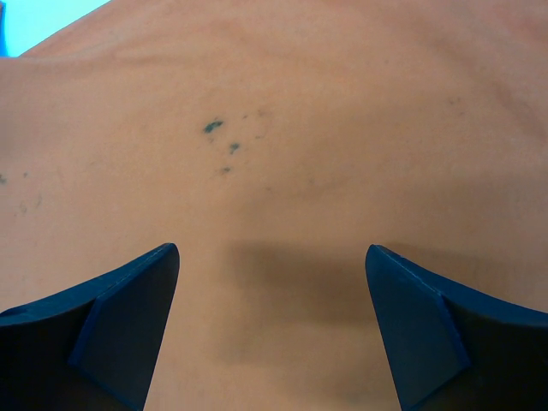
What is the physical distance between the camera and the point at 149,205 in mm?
219

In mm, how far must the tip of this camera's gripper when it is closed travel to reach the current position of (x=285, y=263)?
44

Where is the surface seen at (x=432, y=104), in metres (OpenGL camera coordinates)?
(0.082, 0.051, -0.171)

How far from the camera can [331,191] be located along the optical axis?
184 millimetres

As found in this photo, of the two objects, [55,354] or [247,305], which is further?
[247,305]

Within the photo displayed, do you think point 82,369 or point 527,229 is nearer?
point 82,369

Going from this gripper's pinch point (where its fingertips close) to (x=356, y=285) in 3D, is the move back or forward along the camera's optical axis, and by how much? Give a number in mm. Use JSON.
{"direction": "forward", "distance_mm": 28}

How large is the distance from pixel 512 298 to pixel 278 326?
11.6cm

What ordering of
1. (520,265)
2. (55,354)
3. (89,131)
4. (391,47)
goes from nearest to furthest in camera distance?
(55,354) < (520,265) < (391,47) < (89,131)

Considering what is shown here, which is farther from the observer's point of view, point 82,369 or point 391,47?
point 391,47

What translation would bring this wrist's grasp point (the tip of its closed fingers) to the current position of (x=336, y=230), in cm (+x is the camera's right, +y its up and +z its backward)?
(3.8, 0.5, -3.3)

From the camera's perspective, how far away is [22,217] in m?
0.254

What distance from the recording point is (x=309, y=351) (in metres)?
0.182

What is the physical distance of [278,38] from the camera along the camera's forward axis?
0.652ft

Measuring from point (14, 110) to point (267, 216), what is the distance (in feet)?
0.747

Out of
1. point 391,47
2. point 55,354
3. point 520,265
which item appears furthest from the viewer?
point 391,47

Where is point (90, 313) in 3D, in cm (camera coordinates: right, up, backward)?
(-4.4, -2.6, -8.0)

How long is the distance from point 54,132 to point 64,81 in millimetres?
39

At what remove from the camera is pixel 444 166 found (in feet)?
0.549

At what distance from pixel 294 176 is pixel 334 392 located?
4.63 inches

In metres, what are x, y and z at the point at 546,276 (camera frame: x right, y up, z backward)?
(0.125, -0.033, -0.152)

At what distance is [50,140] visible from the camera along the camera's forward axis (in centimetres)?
25.0

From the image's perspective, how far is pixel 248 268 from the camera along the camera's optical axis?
0.643ft

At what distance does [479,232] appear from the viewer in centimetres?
16.1

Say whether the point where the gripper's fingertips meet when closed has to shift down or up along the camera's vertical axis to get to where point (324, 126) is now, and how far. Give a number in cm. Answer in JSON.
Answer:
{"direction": "up", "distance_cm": 6.2}

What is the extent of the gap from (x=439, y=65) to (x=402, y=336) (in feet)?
0.451

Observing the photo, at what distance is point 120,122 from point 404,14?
188 mm
